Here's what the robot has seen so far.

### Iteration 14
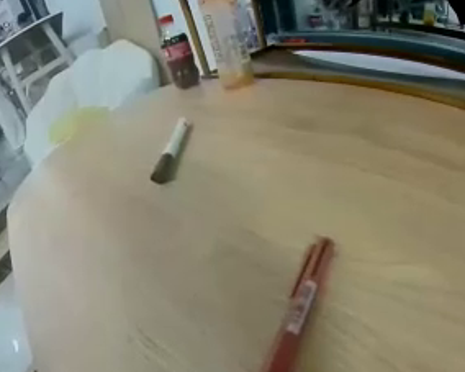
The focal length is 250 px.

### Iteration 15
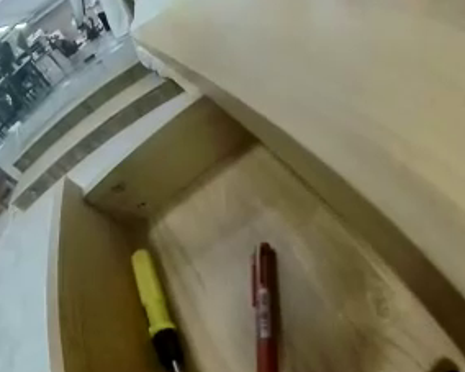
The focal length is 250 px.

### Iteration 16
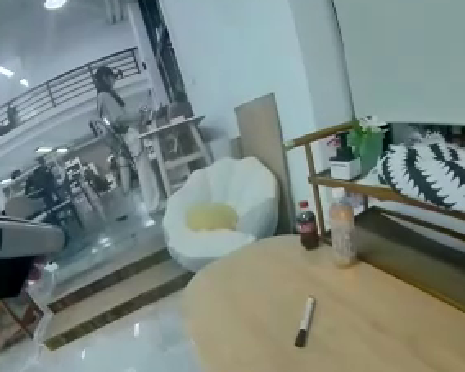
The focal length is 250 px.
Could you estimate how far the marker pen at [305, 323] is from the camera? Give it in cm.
46.4
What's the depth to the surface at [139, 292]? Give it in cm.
154.6
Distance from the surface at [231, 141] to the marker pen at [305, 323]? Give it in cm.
199.2
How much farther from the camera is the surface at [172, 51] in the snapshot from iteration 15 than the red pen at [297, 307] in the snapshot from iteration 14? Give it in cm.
6.6
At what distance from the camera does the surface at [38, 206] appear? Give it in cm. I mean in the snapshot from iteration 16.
268.9
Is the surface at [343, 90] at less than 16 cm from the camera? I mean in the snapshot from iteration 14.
nope
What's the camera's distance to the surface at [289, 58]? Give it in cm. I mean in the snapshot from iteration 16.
120.2
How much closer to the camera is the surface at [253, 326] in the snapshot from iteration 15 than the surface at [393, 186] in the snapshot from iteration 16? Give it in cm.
32.6
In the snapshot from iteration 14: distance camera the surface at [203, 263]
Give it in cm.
16.8
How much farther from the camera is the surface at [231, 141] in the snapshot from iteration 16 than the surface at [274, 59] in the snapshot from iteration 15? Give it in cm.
221.7
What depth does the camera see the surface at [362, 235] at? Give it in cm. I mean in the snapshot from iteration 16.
80.1
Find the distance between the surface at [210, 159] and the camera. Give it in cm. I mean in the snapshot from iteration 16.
236.6
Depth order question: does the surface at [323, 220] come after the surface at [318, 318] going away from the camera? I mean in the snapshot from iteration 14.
yep
